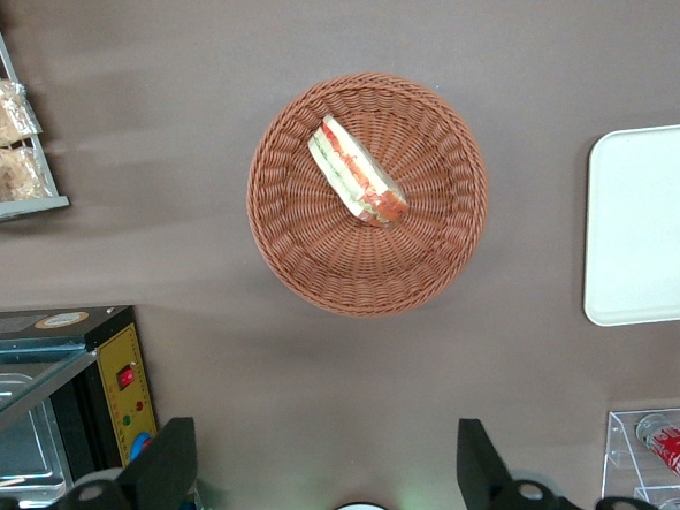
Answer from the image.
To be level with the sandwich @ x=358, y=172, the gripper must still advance 34.2 centimeters.
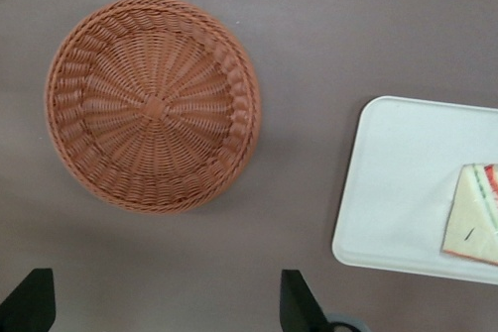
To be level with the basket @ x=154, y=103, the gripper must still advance 40.5 centimeters.
